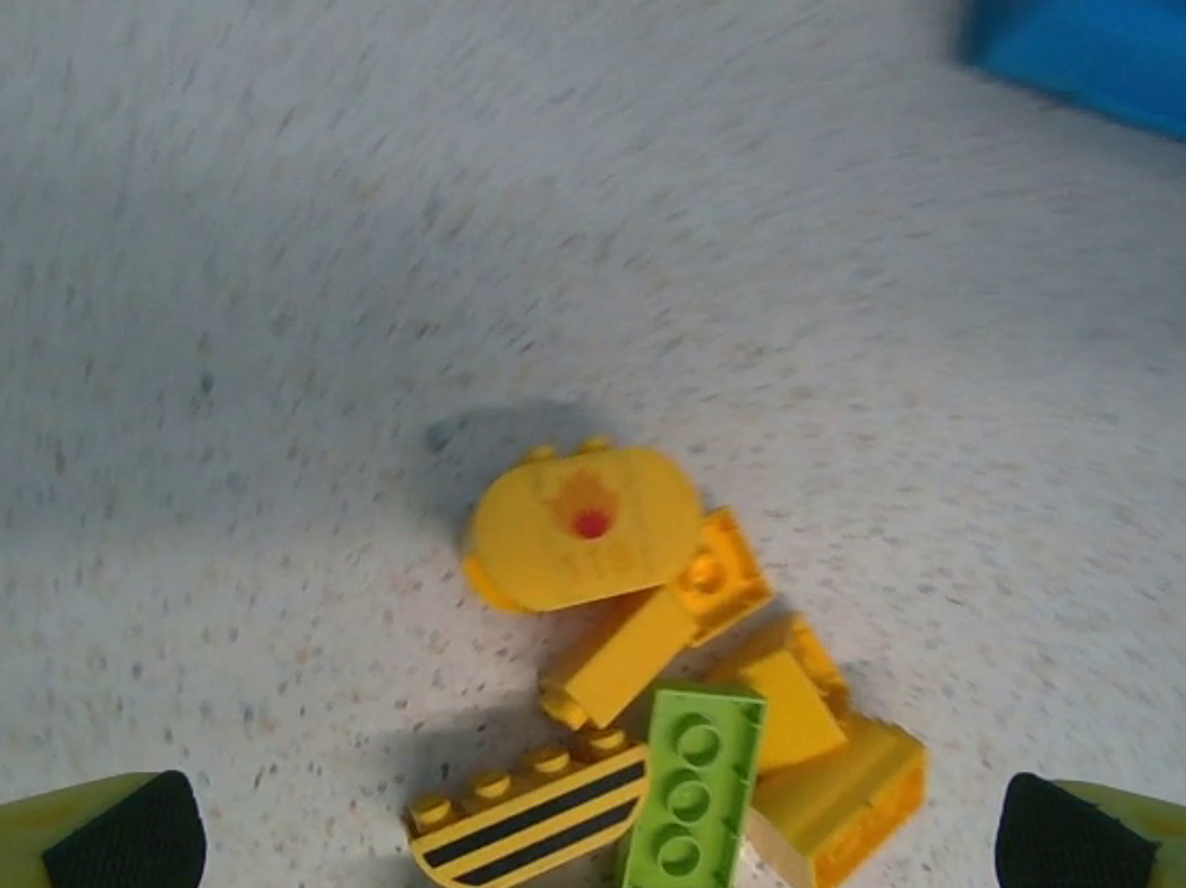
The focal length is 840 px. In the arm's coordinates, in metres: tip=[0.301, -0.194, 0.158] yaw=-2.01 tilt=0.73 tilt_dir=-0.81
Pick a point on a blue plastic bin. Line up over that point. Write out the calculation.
Blue plastic bin: pixel (1180, 69)
Going straight down, the gripper lands at: (437, 733)
Error right in the image: about 0.244 m
Error up in the image: about 0.227 m
Image right, in the arm's axes = (cos(yaw), sin(yaw)) = (cos(-2.01), sin(-2.01)) = (-0.425, -0.905)
Image up, in the arm's axes = (-sin(yaw), cos(yaw)) = (0.905, -0.425)
Move = error right * image right + error up * image up = 0.244 * (-0.425, -0.905) + 0.227 * (0.905, -0.425) = (0.102, -0.317) m
Target = tip + move = (0.301, -0.194) + (0.102, -0.317) = (0.403, -0.511) m
Length of the move = sqrt(0.102^2 + (-0.317)^2) = 0.333 m
Lined up to begin with (within 0.02 m)? 0.333 >= 0.02, so no
